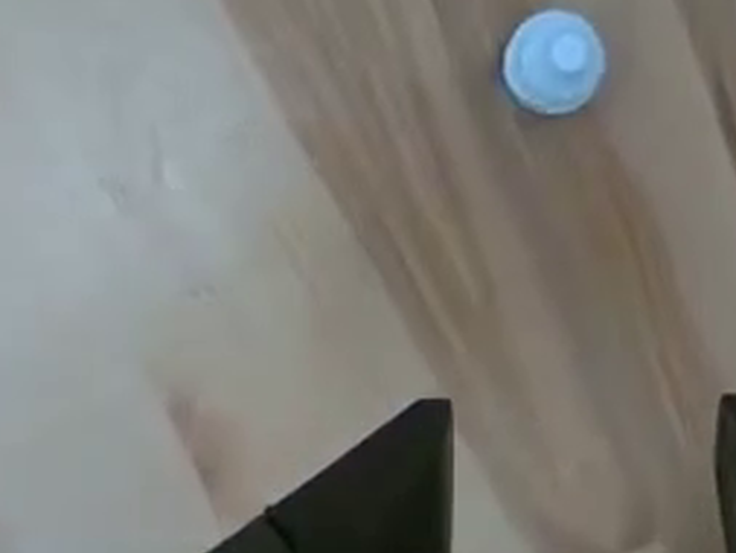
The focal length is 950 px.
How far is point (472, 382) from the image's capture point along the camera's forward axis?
0.208m

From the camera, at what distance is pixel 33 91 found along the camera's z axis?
20.4 centimetres

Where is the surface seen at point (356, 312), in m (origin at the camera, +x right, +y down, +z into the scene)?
(-0.002, 0.008, 0.207)

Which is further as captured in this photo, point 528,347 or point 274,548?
point 528,347

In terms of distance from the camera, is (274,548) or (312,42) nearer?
(274,548)

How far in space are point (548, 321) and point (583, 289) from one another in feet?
0.034

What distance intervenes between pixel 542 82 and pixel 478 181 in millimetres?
40

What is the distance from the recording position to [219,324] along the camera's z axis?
0.686 feet

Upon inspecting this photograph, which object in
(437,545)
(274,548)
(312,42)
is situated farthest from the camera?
(312,42)

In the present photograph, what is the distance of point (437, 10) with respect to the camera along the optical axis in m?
0.196

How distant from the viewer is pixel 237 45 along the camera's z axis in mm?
200

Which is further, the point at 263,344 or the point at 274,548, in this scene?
the point at 263,344

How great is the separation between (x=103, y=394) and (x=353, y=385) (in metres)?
0.054

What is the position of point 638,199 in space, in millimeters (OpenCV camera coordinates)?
(59, -17, 199)

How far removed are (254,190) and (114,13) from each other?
0.045 metres

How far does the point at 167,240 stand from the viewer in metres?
0.207

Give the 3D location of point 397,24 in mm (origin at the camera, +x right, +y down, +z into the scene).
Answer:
(6, -52, 197)

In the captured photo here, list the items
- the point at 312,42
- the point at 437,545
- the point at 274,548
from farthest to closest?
the point at 312,42
the point at 437,545
the point at 274,548

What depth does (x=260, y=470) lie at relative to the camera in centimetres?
21.4

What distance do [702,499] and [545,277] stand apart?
0.210ft

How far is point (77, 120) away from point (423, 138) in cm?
7.1

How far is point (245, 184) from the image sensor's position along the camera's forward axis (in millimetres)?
204

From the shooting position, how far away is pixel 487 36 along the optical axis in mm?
196
